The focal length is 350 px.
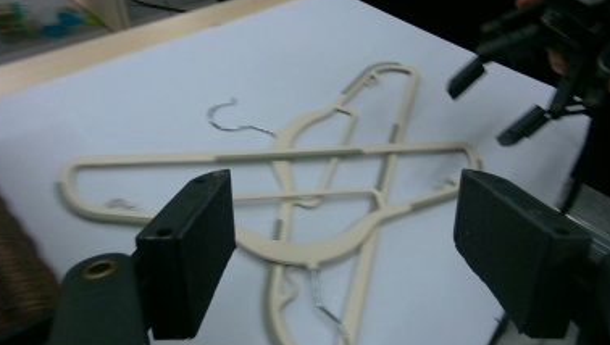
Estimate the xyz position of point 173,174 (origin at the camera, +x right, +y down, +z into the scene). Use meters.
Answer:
(-0.123, 0.002, 0.332)

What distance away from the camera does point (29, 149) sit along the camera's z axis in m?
0.335

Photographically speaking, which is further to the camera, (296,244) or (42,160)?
(42,160)

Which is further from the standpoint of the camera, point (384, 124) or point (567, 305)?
point (384, 124)

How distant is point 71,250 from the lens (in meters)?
0.273

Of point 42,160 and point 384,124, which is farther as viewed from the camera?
point 384,124

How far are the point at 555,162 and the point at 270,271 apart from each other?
357 mm

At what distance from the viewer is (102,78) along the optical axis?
0.417 metres

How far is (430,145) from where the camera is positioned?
0.388 m

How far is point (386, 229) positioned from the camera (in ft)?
1.029

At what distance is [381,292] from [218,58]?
36.0cm

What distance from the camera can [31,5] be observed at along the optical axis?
5.682 ft

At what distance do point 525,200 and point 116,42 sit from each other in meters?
0.566

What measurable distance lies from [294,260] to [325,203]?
0.220 feet

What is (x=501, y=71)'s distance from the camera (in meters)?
0.524

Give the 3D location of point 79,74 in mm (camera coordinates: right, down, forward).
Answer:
(-264, -115, 417)

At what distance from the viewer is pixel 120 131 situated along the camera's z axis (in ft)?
1.187
